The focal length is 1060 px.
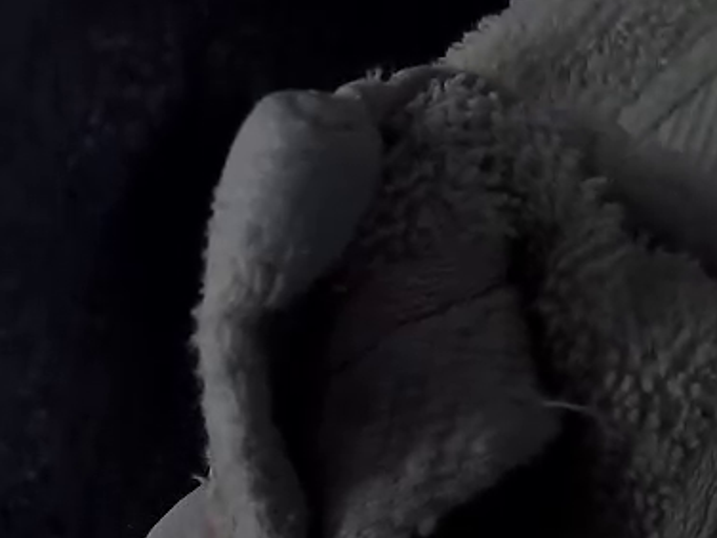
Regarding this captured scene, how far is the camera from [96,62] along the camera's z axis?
30.8 cm

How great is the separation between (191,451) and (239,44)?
0.103 m

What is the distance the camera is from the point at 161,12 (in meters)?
0.292

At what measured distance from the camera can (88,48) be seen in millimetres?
314

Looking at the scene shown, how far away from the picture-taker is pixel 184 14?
284 millimetres

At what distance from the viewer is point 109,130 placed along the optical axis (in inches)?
11.62

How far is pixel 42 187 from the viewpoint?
0.312m

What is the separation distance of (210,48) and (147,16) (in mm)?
36

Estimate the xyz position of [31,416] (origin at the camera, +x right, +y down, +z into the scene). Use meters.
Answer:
(-0.094, 0.042, 0.290)

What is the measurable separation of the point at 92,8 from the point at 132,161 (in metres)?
0.067

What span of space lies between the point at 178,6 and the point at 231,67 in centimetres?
3.6

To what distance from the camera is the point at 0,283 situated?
0.316 metres

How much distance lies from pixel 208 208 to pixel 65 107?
8.5cm

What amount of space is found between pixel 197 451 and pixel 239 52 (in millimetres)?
101

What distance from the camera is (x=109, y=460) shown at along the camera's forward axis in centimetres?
26.4

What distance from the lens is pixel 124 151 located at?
28.8 centimetres

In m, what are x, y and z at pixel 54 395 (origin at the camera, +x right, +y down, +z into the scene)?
(-0.085, 0.035, 0.285)

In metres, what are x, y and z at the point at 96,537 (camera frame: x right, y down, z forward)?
(-0.068, 0.069, 0.261)
